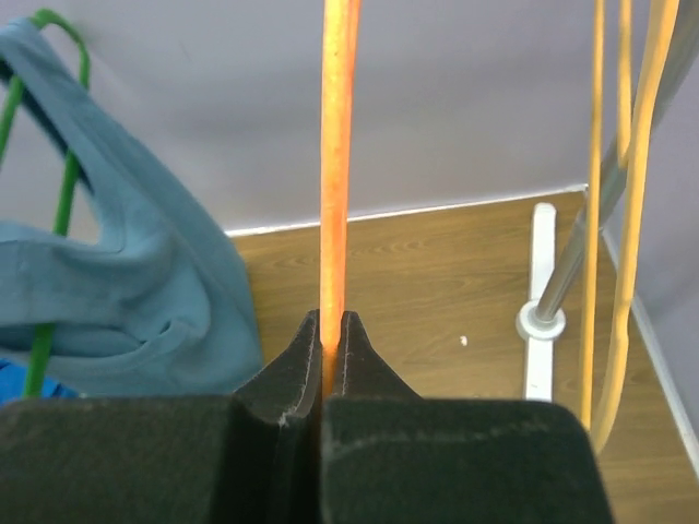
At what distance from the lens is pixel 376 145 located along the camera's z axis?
1.928ft

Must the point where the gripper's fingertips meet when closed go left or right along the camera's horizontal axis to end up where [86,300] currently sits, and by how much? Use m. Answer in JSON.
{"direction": "left", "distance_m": 0.186}

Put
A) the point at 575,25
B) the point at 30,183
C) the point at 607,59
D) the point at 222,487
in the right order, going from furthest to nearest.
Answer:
the point at 30,183
the point at 607,59
the point at 575,25
the point at 222,487

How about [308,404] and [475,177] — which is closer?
[308,404]

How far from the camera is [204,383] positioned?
1.478ft

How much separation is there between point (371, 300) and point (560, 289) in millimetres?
268

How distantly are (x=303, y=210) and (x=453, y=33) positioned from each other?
35.2 cm

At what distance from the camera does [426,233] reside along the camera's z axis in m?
0.685

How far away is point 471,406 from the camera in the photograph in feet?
0.110

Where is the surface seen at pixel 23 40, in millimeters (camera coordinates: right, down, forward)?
(-259, -176, 334)

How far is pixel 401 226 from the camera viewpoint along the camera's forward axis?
2.291ft

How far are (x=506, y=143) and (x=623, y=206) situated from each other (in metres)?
0.220

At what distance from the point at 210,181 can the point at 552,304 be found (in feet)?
1.622

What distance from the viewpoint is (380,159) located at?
61.4 cm

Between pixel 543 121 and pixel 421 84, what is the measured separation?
0.602 ft

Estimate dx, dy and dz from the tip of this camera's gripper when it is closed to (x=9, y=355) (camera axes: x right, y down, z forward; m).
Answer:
(-0.202, 0.036, 0.108)

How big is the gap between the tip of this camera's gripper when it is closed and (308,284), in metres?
0.528

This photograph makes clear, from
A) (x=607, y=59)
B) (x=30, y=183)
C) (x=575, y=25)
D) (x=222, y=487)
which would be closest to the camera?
(x=222, y=487)

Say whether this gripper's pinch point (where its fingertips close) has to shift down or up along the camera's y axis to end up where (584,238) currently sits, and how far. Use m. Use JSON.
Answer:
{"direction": "up", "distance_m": 0.042}

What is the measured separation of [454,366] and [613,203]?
31.6 centimetres

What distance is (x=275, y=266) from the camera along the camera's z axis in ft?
2.289

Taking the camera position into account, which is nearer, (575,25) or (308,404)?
(308,404)

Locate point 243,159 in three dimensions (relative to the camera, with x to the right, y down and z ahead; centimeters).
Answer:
(-15.3, -14.6, 59.8)

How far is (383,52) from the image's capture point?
0.469 m

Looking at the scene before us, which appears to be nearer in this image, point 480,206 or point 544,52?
point 544,52

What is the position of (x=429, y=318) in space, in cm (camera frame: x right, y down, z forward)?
(11.1, 7.7, 61.5)

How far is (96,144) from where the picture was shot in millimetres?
372
